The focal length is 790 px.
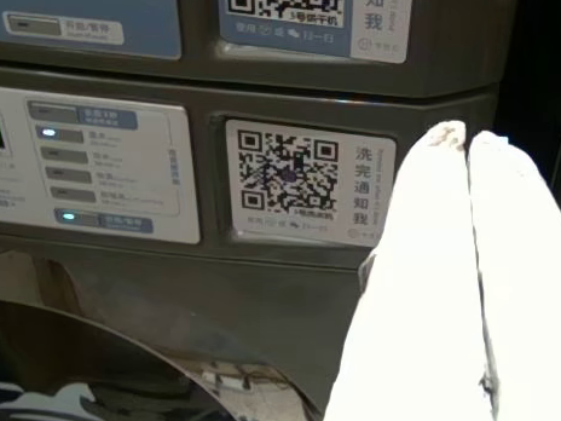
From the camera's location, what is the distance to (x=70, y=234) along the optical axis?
52.8 cm

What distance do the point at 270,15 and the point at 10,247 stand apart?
0.258m

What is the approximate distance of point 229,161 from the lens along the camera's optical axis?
47.0cm

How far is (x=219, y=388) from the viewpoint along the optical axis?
2.045 ft

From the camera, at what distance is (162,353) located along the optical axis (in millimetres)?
608

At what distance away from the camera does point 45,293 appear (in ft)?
1.931

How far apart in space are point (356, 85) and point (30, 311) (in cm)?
33.3

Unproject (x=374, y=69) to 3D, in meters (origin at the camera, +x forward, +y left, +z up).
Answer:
(0.411, -0.049, 0.073)

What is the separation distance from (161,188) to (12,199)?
0.099 metres

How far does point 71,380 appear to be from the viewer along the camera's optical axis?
0.671 metres

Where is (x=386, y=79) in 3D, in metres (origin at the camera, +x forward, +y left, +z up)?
(0.414, -0.056, 0.069)

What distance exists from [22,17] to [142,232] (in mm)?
149

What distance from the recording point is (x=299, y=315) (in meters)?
0.548

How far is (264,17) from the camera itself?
40.5cm

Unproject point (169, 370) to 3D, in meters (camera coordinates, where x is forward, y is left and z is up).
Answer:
(0.628, 0.083, -0.123)

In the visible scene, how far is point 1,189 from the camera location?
513 mm

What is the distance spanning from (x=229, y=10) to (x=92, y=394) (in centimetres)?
39.1

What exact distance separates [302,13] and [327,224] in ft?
0.460
